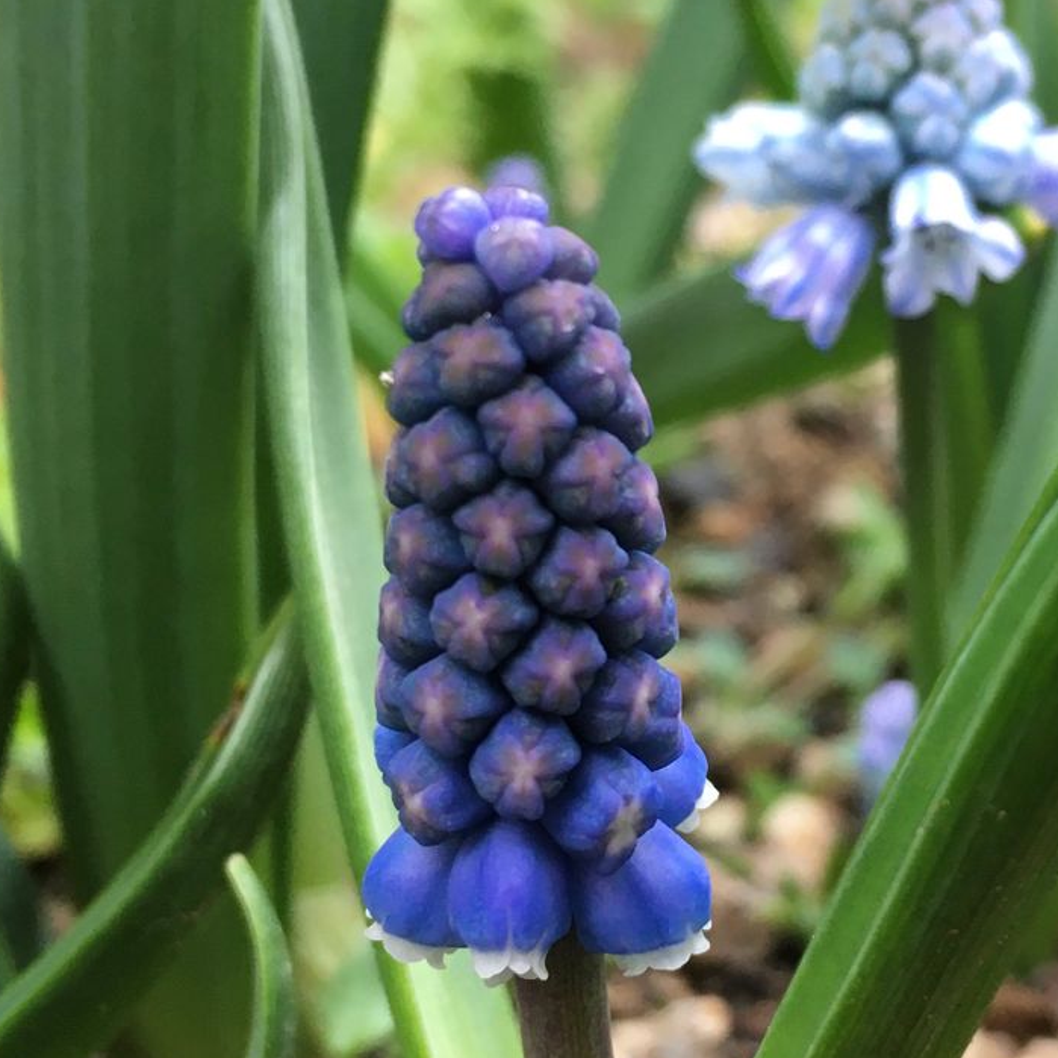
(1) Along its longest axis, how long is the grape hyacinth flower @ column 524, row 619? Tell me briefly.
Solution: It's 34 millimetres long.
(2) Checking: how far is the bell-shaped blue floret @ column 645, row 904 from my camera right now? Tell me briefly.
Solution: 120 millimetres from the camera.
(3) Q: distance between the bell-shaped blue floret @ column 645, row 904 and the grape hyacinth flower @ column 524, row 619? Tell me briefly.
Solution: That's roughly 14 millimetres.
